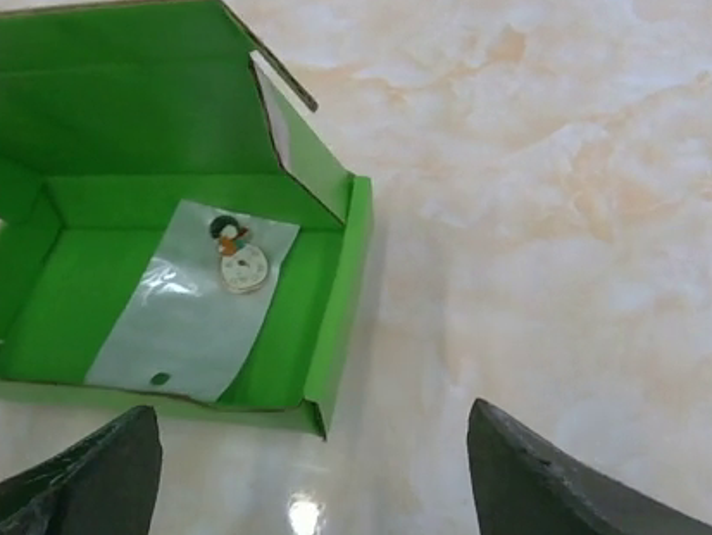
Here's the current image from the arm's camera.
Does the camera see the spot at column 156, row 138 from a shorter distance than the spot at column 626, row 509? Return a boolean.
false
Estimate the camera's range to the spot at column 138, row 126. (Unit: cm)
I'd say 18.9 cm.
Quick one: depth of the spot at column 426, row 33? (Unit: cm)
I'd estimate 29.4 cm.
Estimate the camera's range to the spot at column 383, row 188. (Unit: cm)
Roughly 26.5 cm.
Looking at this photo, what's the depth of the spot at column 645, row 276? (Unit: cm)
Depth: 24.6 cm.
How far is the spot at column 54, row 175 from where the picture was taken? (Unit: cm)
Maybe 23.5 cm.
